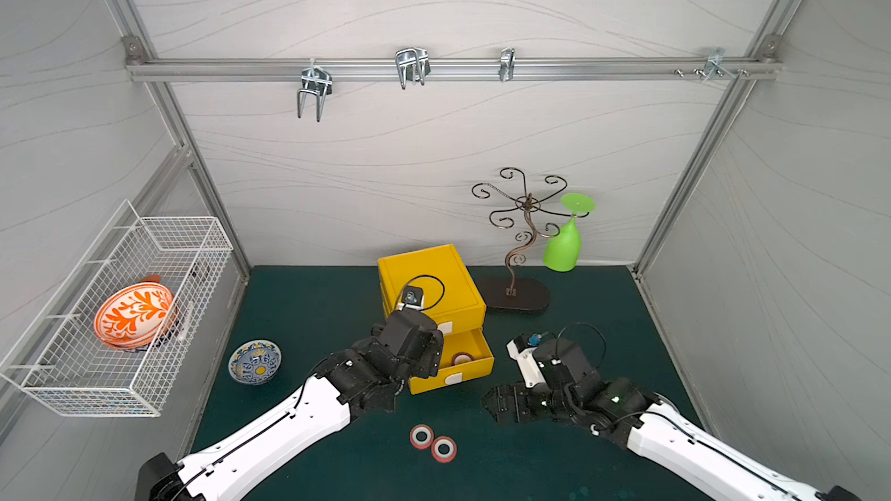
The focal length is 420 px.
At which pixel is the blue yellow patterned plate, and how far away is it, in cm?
(254, 362), 101.6 cm
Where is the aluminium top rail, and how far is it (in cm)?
(764, 70), 80.6 cm
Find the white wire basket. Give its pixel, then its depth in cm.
(119, 332), 65.8 cm
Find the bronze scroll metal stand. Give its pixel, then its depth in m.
(509, 292), 1.154 m
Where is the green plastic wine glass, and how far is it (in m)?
(561, 251), 0.975 m
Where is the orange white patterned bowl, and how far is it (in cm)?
(134, 316), 68.3 cm
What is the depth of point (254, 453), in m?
0.45
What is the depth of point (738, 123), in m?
0.91
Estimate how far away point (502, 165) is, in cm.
101.0
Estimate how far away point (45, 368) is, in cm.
57.8
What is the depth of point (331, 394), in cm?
50.1
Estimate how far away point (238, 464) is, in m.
0.44
